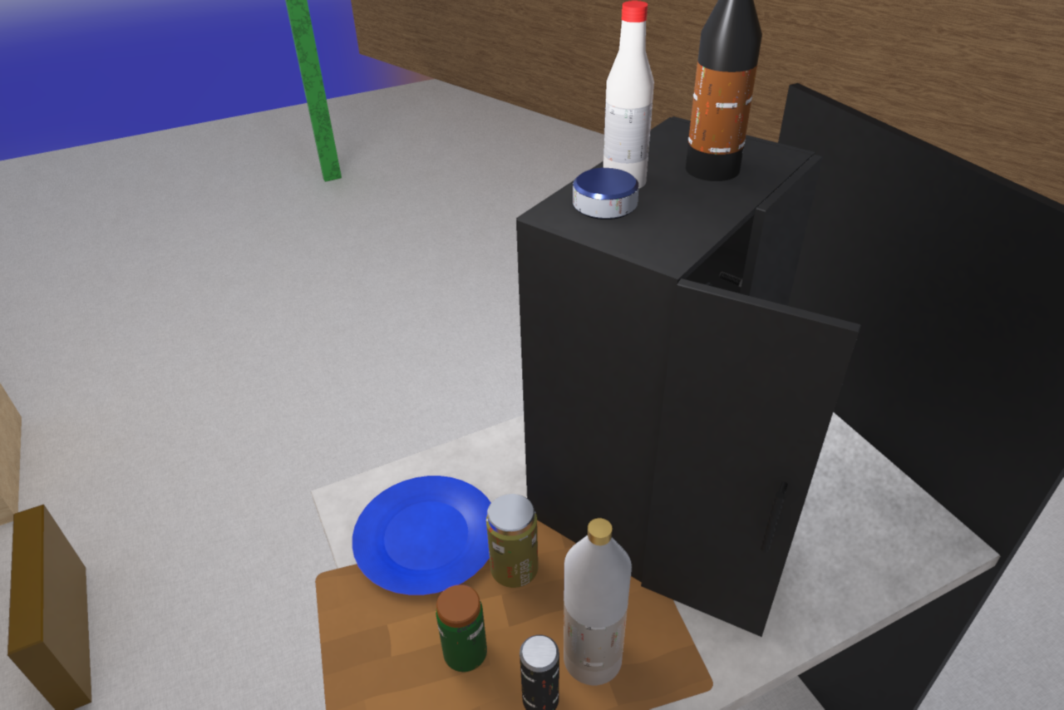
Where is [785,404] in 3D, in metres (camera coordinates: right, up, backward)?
(0.296, -0.058, -0.890)

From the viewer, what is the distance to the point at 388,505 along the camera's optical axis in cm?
137.3

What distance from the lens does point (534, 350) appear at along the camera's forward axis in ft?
3.622

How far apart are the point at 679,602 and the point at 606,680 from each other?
181mm

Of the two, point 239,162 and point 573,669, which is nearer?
point 573,669

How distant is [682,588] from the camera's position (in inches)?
46.91

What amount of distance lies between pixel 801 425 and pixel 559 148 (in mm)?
3805

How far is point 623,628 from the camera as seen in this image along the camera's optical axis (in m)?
1.064

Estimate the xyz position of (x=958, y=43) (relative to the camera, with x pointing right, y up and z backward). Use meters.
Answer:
(1.740, 1.269, -3.111)

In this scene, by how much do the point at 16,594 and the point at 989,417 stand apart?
2153mm

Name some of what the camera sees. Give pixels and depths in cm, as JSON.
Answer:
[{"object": "bottle", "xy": [629, 98], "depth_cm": 95.9}, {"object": "plate", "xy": [422, 534], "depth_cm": 132.8}]

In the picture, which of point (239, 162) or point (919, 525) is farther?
point (239, 162)

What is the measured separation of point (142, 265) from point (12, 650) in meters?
2.221

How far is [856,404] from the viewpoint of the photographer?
1.479 m

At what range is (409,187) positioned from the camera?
13.554ft

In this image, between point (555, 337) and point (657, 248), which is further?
point (555, 337)

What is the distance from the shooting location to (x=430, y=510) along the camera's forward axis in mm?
1369

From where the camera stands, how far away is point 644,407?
40.21 inches
